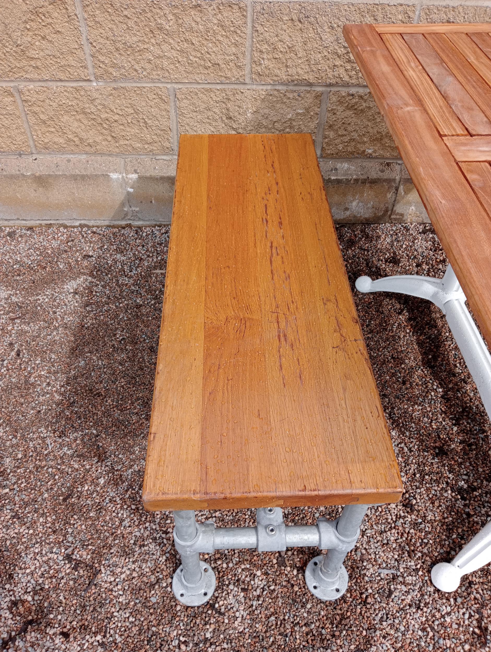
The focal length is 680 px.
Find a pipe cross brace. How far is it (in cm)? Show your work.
Location: (267, 536)
Edge pixels: (174, 538), (358, 533)
Size in pixels = √((358 - 174)² + (538 - 533)²) = 184 px
Actual size ≈ 29.0 cm
Depth = focal length · actual size / size in pixels = 680 · 29.0 / 184 = 107.2 cm
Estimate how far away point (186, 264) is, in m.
1.154
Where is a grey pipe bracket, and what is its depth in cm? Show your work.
Location: (270, 529)
Edge pixels: (268, 507), (272, 551)
Size in pixels = √((272 - 268)² + (551 - 507)²) = 44 px
Actual size ≈ 6.9 cm
Depth = focal length · actual size / size in pixels = 680 · 6.9 / 44 = 106.6 cm
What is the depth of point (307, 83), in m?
1.630
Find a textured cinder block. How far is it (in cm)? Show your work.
Location: (98, 119)
Edge pixels: (27, 113), (169, 122)
Size in pixels = √((169 - 27)² + (122 - 113)²) = 142 px
Actual size ≈ 35.2 cm
Depth = focal length · actual size / size in pixels = 680 · 35.2 / 142 = 168.6 cm
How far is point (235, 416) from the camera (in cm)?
95.0
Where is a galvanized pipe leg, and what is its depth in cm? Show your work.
Location: (332, 562)
Edge pixels: (318, 597), (358, 505)
Size in pixels = √((358 - 318)² + (597 - 505)²) = 100 px
Actual size ≈ 17.1 cm
Depth = focal length · actual size / size in pixels = 680 · 17.1 / 100 = 116.3 cm
